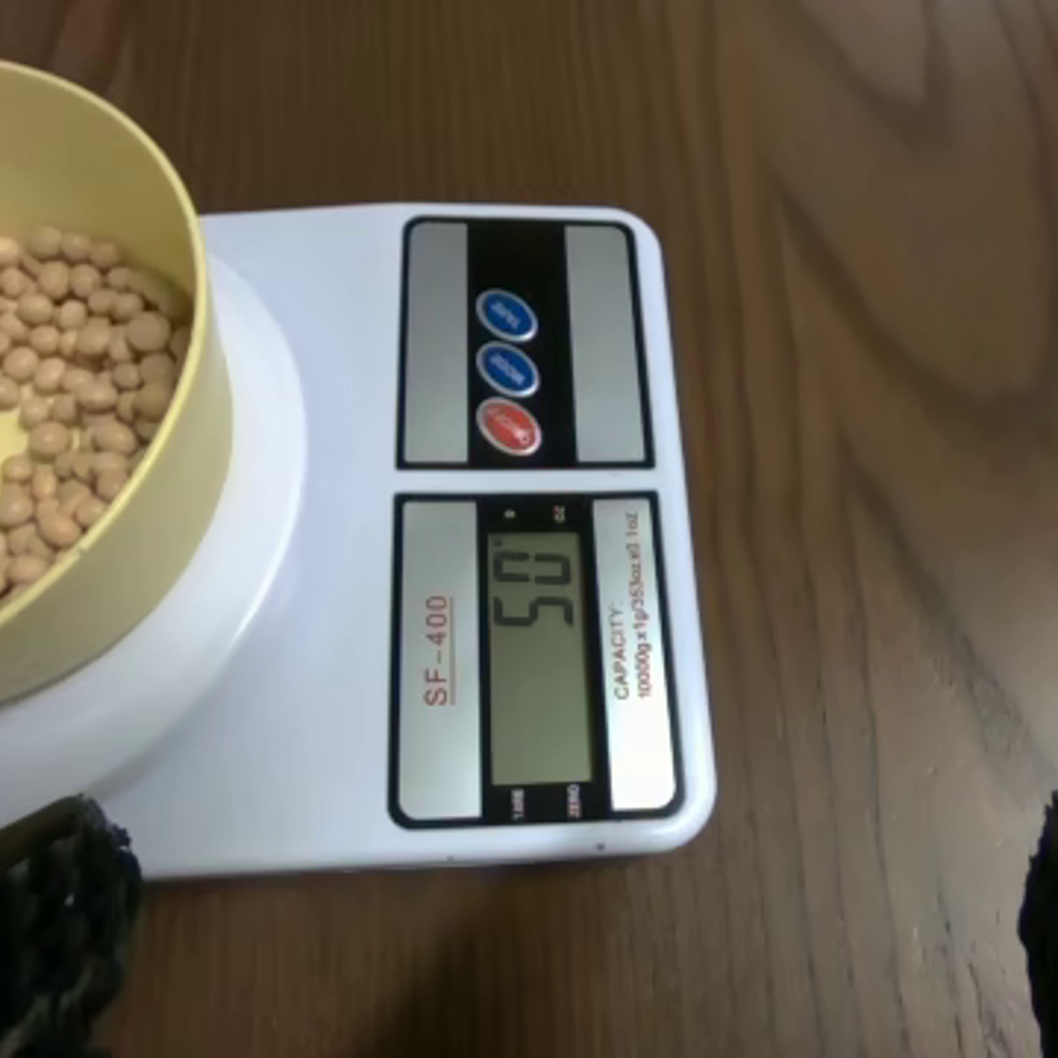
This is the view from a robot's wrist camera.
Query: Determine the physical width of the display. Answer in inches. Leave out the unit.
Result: 0.8
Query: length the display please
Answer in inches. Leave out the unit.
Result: 2.0
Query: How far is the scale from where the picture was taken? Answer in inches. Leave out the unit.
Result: 7.3
